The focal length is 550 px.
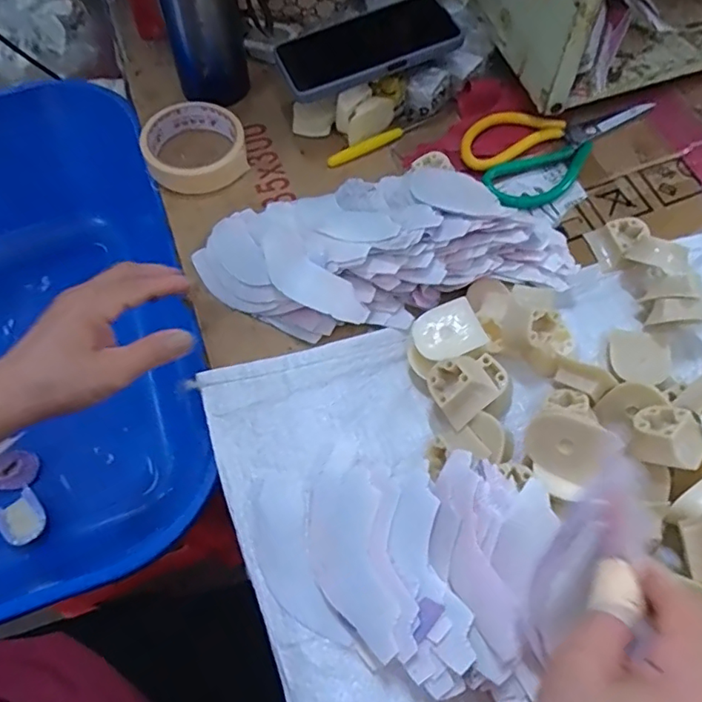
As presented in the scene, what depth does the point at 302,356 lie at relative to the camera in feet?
1.412

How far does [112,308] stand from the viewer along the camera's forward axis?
36.5 centimetres

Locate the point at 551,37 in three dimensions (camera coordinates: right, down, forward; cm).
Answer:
(16.3, -25.5, 44.8)

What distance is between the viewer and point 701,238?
0.468 m

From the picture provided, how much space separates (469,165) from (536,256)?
137 millimetres

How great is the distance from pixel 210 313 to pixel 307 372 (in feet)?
0.328

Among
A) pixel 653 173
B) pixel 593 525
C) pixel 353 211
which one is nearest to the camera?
pixel 593 525

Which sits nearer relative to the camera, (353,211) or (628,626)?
(628,626)

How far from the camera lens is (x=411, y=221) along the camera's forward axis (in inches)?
16.50

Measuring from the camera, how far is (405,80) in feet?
1.699

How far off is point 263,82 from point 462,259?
1.025ft

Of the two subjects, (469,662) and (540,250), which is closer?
(469,662)

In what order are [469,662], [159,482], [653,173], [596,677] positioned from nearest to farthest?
1. [596,677]
2. [469,662]
3. [653,173]
4. [159,482]

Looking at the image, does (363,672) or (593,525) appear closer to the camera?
(593,525)

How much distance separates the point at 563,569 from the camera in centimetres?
26.8

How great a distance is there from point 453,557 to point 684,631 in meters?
0.137

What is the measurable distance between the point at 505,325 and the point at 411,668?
234mm

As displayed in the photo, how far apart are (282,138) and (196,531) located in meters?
0.589

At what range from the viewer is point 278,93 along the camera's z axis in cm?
55.9

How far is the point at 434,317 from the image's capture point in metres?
0.409

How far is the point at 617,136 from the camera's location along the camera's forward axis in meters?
0.514

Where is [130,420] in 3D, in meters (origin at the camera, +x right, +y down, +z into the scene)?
(-0.260, 0.082, 0.652)

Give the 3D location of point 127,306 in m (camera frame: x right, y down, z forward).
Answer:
(-0.152, -0.030, 0.376)
